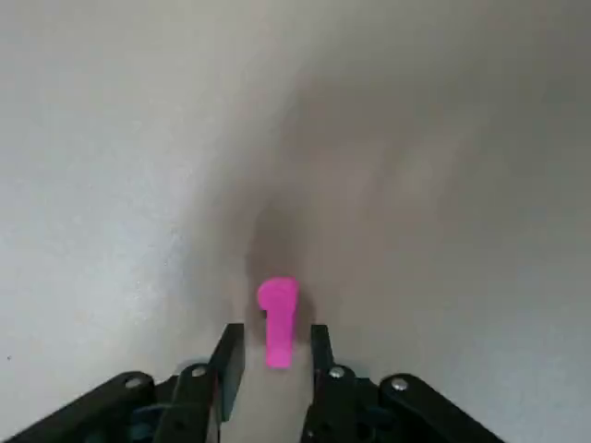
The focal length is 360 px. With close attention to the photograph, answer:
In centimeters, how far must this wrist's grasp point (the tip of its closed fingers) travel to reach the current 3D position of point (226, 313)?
2.8

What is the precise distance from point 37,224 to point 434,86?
0.184 metres

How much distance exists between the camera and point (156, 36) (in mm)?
145

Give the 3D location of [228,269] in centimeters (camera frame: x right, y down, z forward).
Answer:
(-3.1, 2.0, 16.1)

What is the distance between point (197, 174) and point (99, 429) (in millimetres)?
98

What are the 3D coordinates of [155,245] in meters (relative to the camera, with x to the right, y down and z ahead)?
(-0.064, 0.009, 0.162)

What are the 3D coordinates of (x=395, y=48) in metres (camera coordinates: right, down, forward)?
(0.039, -0.070, 0.140)

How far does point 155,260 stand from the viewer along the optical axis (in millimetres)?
163

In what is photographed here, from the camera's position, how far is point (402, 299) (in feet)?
0.519

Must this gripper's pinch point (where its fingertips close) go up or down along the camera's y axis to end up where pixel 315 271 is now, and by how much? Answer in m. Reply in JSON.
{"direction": "up", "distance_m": 0.031}

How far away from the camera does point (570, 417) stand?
163 mm

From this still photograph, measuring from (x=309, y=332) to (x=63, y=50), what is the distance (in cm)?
16.1

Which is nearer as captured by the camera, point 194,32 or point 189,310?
point 194,32

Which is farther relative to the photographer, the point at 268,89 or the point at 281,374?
the point at 281,374

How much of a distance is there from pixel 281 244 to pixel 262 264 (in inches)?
0.50

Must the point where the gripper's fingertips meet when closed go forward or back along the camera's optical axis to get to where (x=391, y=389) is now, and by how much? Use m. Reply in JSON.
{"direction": "back", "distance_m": 0.057}

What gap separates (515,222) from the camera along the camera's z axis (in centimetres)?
14.9

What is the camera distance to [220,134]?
0.494 ft

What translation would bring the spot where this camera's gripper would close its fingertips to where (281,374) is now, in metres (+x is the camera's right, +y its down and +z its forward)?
(0.001, 0.019, 0.013)

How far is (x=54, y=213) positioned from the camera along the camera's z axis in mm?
162

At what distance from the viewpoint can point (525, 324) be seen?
0.513 feet

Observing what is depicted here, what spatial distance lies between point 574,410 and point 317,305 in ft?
0.417

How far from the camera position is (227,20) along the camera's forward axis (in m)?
0.142

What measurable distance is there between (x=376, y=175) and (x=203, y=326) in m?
0.104

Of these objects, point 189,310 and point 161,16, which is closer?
point 161,16
